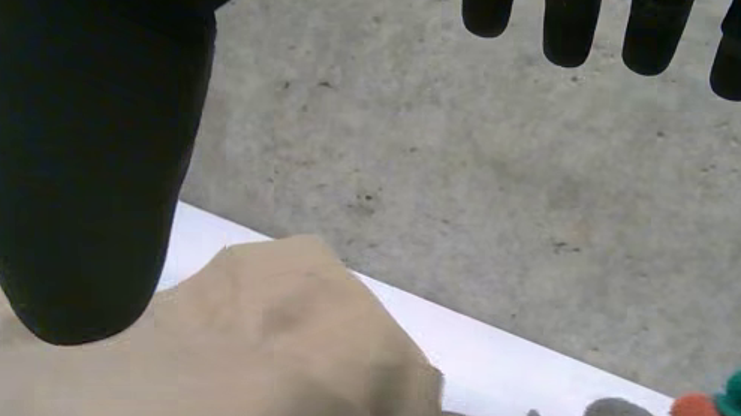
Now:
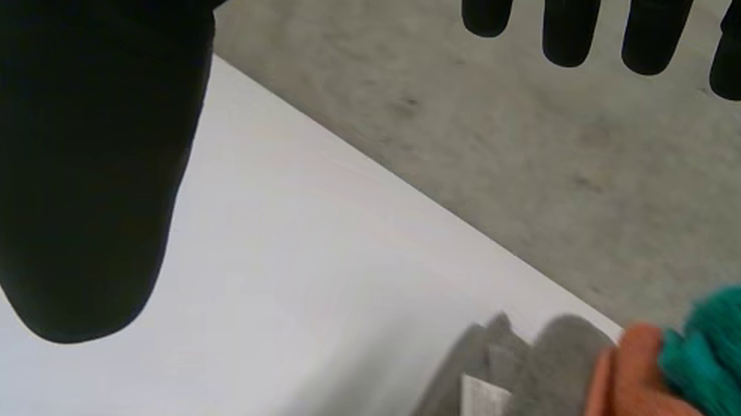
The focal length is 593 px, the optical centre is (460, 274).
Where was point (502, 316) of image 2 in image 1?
[533, 414]
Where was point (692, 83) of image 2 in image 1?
[647, 129]
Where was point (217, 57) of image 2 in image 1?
hidden
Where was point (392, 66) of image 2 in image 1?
[342, 166]
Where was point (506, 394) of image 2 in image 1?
out of view
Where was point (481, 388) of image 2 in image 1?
out of view
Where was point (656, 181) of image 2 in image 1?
[633, 230]
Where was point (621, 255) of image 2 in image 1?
[613, 308]
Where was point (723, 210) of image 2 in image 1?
[703, 245]
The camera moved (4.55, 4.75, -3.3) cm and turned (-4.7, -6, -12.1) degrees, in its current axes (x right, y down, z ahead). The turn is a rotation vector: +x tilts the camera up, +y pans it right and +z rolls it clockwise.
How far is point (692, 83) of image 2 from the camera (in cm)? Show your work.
In image 1: (647, 129)
Lens distortion: small
Corrected for the turn = (647, 129) rotated by (4.7, 6, 12.1) degrees = (756, 122)
Disparity in x = 756 − 692 = 64 px
Pixels from centre = 756 − 460 = 296 px
Depth = (focal length × move right − pixels from centre × move ahead) ÷ disparity = (593 × 4.55 − 296 × (-3.3)) ÷ 64 = (2698.15 − (-976.8)) ÷ 64 = 3674.95 ÷ 64 = 57.4 cm
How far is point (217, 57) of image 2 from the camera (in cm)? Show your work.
In image 1: hidden, so can't triangulate
Depth by eye ≈ 65.6 cm
